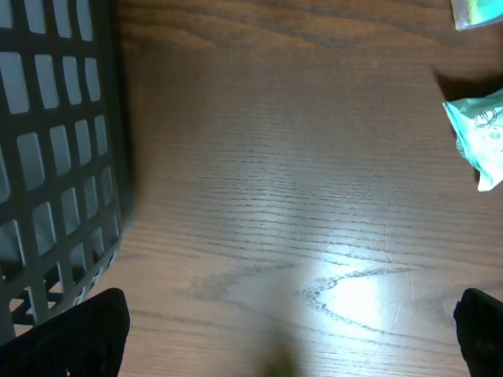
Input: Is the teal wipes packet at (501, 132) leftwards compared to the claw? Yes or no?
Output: No
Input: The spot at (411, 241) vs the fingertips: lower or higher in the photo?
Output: Higher
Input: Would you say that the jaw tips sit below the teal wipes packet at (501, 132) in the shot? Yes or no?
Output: Yes
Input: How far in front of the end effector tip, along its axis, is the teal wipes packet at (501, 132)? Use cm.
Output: About 14.1 centimeters
